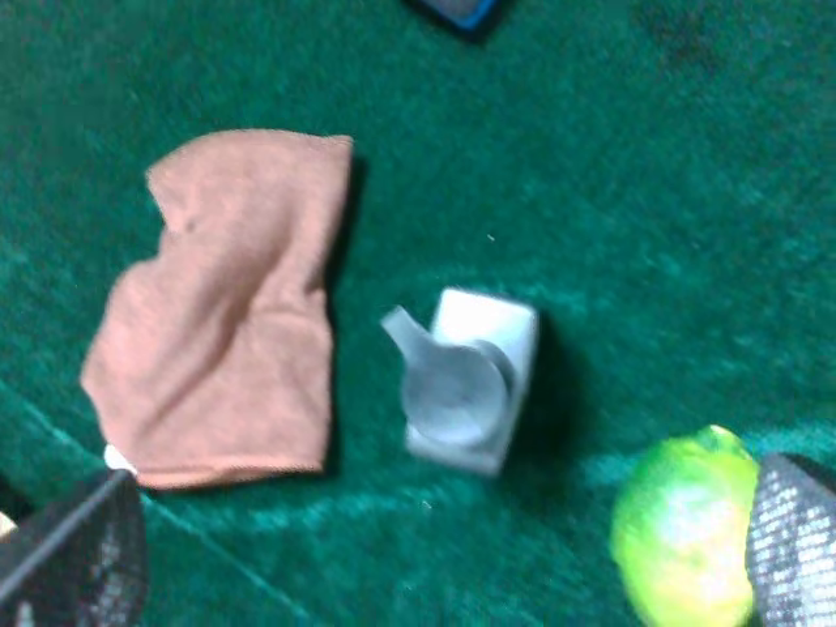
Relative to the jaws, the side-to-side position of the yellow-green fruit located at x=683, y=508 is 3.8 inches right.
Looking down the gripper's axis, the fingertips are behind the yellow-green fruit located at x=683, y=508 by 5.9 inches.
